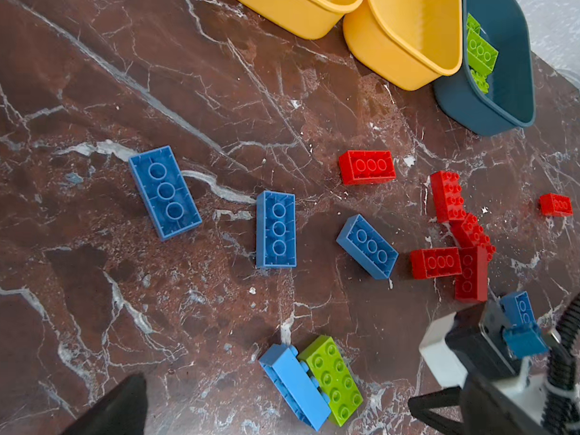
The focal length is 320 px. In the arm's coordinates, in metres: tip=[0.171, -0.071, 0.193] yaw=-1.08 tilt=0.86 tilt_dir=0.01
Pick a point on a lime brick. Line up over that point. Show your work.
Lime brick: pixel (321, 356)
Spot straight below the gripper: (184, 341)
Offset right in the picture ≈ 0.115 m
Offset up in the picture ≈ -0.017 m
Picture right, in the arm's axes = (cos(yaw), sin(yaw)) = (cos(-1.08), sin(-1.08)) = (0.471, -0.882)
Picture up, in the arm's axes = (-sin(yaw), cos(yaw)) = (0.882, 0.471)
Move = offset right × picture right + offset up × picture up = 0.115 × (0.471, -0.882) + (-0.017) × (0.882, 0.471) = (0.039, -0.109) m
Goal = tip + move = (0.171, -0.071) + (0.039, -0.109) = (0.210, -0.180) m
Distance to move = √(0.039² + (-0.109)²) = 0.116 m
Already lined up (within 0.02 m)? 0.116 ≥ 0.02, so no
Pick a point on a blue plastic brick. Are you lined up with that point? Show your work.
Blue plastic brick: pixel (154, 166)
Spot straight below the gripper: (184, 341)
Offset right in the picture ≈ -0.038 m
Offset up in the picture ≈ 0.125 m
Picture right, in the arm's axes = (cos(yaw), sin(yaw)) = (cos(-1.08), sin(-1.08)) = (0.471, -0.882)
Picture up, in the arm's axes = (-sin(yaw), cos(yaw)) = (0.882, 0.471)
Move = offset right × picture right + offset up × picture up = -0.038 × (0.471, -0.882) + 0.125 × (0.882, 0.471) = (0.092, 0.092) m
Goal = tip + move = (0.171, -0.071) + (0.092, 0.092) = (0.263, 0.021) m
Distance to move = √(0.092² + 0.092²) = 0.130 m
Lined up (within 0.02 m)? 0.130 ≥ 0.02, so no
